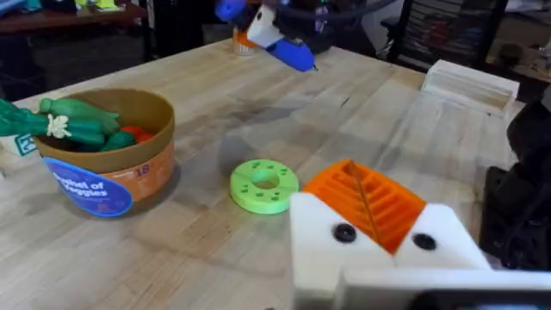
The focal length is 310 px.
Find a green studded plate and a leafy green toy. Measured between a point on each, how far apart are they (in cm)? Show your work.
Green studded plate: at (263, 179), depth ≈ 41.7 cm
Leafy green toy: at (67, 107), depth ≈ 33.8 cm
Offset across the image ≈ 22.4 cm
Depth offset = 41.7 - 33.8 = 7.9 cm
Straight-line distance = sqrt(offset across the image^2 + depth offset^2) = sqrt(22.4^2 + 7.9^2) = 23.8 cm
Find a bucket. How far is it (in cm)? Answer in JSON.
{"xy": [112, 181], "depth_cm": 30.6}
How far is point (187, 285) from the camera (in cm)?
29.7
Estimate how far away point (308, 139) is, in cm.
53.1
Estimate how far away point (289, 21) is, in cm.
39.6
